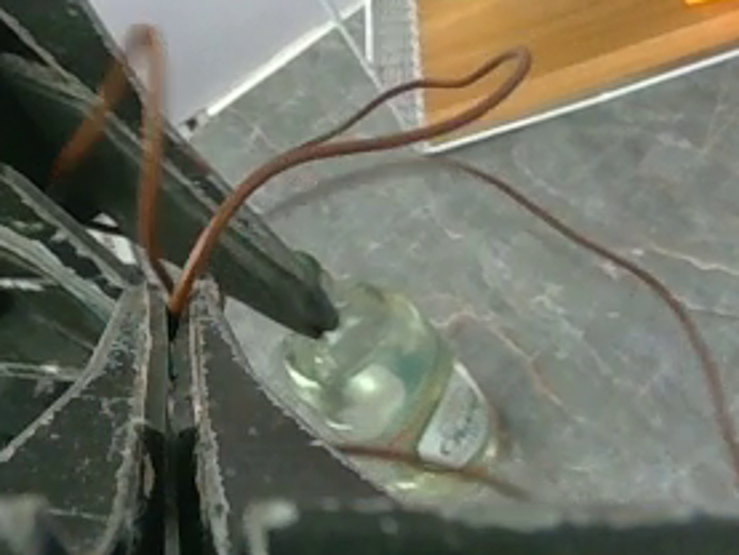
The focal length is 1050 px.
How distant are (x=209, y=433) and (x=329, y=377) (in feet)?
1.143

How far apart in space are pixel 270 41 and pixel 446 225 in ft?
0.857

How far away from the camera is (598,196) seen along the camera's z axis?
0.582 meters

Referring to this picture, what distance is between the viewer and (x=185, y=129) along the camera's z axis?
0.798 m

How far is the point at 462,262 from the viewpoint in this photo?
0.599 m

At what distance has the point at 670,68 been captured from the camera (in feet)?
1.967

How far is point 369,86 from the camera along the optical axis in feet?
2.313

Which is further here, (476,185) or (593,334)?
(476,185)

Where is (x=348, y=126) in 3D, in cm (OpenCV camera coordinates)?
(-1.5, -10.0, 69.3)

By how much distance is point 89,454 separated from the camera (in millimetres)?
89

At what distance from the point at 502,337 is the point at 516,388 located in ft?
0.100

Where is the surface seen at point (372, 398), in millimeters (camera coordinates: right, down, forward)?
(0, 50, 446)

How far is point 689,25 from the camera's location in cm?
60.1

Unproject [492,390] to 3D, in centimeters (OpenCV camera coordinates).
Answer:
(5.9, 5.6, 54.9)

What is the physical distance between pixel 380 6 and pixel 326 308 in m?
0.587

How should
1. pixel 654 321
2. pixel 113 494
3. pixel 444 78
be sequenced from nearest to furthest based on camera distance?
1. pixel 113 494
2. pixel 654 321
3. pixel 444 78

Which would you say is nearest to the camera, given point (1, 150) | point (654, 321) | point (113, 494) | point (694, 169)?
point (113, 494)

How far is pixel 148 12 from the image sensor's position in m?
0.772

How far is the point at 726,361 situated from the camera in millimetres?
507

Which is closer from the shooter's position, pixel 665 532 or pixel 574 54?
pixel 665 532

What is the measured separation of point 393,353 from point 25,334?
26.1 cm

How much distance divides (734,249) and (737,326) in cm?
4.2

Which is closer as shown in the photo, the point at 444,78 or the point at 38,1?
the point at 38,1
